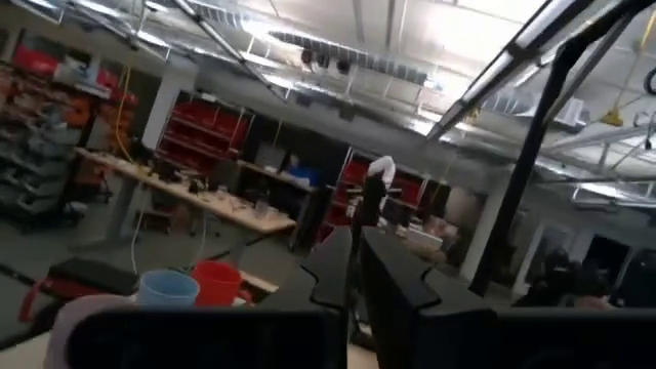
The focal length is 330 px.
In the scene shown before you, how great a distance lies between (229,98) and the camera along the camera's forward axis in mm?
5059

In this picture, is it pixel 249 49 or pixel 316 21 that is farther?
pixel 249 49

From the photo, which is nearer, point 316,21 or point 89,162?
point 89,162

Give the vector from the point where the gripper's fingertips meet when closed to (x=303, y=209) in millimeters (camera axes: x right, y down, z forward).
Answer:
(-395, 295, 4707)

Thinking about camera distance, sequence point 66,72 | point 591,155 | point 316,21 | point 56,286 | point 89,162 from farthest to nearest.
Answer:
point 591,155 → point 316,21 → point 89,162 → point 66,72 → point 56,286

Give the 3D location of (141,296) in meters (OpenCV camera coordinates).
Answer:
(-0.247, 0.142, 0.431)

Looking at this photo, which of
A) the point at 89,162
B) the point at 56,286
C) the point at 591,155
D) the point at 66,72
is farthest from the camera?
the point at 591,155

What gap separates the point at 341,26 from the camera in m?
3.951

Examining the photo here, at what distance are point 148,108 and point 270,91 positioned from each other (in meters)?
1.856

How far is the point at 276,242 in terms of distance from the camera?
496.7cm

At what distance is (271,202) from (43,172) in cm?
262.3

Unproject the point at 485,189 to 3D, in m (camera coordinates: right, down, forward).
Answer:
(2.313, 0.018, 4.940)

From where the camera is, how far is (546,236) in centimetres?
487.2

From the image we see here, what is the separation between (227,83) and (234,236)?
241.3 centimetres

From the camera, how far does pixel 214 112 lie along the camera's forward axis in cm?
499.3

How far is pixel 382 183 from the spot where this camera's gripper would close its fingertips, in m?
0.910

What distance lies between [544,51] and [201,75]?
15.196ft

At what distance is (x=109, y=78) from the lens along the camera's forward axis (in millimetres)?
2931

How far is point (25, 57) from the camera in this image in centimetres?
265.6

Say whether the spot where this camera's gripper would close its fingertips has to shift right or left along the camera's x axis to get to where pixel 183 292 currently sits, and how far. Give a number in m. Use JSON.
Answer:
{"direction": "left", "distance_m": 0.226}

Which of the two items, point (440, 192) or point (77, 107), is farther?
point (440, 192)

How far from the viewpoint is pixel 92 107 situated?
273.0 centimetres

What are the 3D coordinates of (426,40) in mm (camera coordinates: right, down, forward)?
(1049, -1605, 3594)

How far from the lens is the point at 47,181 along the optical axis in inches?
105.04

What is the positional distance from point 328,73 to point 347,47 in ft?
2.656

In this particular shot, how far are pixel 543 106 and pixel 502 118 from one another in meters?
4.006

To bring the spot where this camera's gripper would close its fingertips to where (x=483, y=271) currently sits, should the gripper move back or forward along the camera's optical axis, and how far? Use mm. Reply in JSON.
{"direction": "forward", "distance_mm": 856}
